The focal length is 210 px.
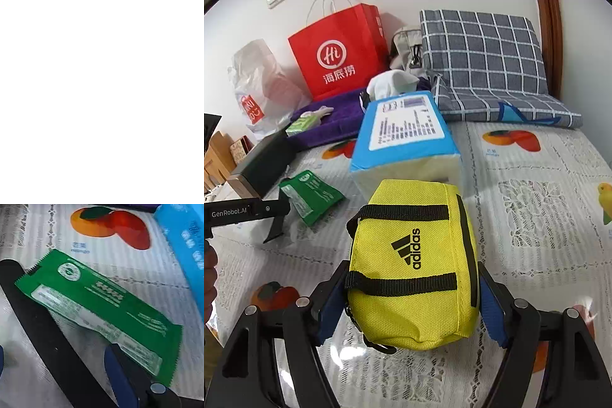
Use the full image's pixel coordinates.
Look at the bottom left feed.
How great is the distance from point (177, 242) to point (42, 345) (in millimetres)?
161

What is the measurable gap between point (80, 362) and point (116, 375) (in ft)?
0.099

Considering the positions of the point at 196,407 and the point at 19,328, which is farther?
the point at 19,328

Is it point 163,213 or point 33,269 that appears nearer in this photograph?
point 33,269

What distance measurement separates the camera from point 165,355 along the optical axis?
0.468ft

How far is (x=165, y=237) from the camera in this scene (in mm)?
215

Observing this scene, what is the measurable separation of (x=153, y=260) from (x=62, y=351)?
12.4 cm

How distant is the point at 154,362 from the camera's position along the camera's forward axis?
13.6 centimetres

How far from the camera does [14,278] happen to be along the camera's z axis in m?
0.135

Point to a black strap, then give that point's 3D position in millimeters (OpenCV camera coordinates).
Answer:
(54,346), at (-29, 26, 126)

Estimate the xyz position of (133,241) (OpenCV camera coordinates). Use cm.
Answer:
(3.2, -6.1, 19.5)

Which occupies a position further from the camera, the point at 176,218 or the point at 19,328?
the point at 176,218

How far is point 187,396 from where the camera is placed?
14.5 cm

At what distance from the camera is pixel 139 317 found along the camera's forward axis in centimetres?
15.3

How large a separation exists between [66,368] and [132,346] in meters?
0.045

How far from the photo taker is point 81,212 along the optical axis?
189mm

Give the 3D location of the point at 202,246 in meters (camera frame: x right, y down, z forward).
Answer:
(0.092, -0.049, 0.166)

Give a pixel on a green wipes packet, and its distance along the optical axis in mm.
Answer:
[98, 309], 142 mm

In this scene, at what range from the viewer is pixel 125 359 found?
10.6 centimetres
